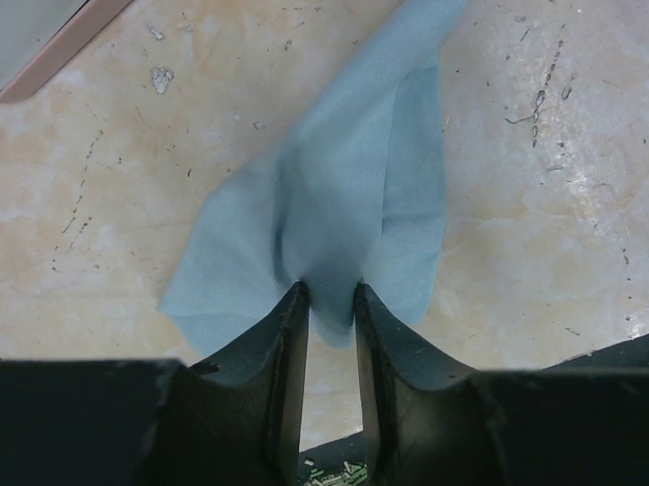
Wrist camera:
Pixel (68, 273) appears at a camera distance of 0.17 meters.
When pixel (221, 256) and pixel (409, 97) are compared by camera distance, the farther is pixel (221, 256).
Measured in 3D, the distance from pixel (409, 97) to pixel (607, 114) is 0.06 meters.
Pixel (204, 336) lies at roughly 0.17 meters from the camera.
